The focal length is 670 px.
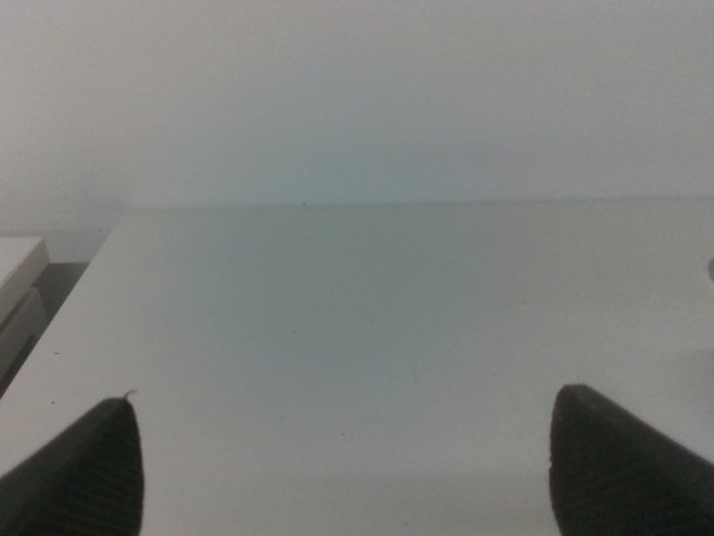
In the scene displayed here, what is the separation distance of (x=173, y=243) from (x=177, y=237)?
11 millimetres

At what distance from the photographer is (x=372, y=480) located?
33.3 centimetres

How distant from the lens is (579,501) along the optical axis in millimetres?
108

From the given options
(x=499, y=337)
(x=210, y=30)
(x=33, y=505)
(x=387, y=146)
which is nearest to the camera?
(x=33, y=505)

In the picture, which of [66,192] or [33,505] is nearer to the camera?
[33,505]

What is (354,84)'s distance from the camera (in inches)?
22.96

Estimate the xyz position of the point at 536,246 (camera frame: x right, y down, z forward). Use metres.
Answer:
(0.146, -0.018, 0.557)

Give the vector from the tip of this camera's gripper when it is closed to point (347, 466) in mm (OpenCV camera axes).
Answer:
(-4, 72, 223)

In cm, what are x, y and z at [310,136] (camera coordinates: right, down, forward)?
(-4.2, -11.9, 60.5)

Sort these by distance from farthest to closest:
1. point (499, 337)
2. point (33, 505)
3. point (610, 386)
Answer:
point (499, 337) > point (610, 386) > point (33, 505)

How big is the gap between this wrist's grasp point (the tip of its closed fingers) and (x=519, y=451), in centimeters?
25.6

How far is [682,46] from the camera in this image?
57.7 cm

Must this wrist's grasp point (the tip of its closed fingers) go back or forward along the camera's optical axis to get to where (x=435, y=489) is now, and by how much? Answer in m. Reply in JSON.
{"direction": "forward", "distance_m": 0.209}

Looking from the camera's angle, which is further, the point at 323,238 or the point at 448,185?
the point at 448,185

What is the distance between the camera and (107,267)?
54.0 centimetres

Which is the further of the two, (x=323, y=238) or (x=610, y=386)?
(x=323, y=238)

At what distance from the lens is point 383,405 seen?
1.254 ft

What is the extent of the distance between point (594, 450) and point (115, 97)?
22.54 inches

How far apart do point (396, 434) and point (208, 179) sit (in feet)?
1.16

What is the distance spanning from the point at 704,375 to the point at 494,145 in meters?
0.28

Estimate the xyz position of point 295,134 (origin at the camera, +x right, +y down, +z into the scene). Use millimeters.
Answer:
(-56, -120, 604)

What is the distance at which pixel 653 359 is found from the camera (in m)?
0.42

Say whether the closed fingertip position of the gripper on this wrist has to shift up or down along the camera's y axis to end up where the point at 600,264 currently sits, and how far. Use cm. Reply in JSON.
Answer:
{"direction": "up", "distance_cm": 3.2}

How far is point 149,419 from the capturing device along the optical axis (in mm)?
374

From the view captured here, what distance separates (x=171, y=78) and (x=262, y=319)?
0.817 ft

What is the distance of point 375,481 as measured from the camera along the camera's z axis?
33.3 cm

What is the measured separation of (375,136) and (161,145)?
0.639ft
